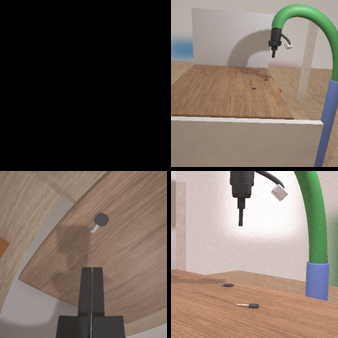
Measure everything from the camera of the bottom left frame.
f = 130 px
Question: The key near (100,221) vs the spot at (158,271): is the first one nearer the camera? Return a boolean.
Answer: True

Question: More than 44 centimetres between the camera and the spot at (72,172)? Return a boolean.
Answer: True

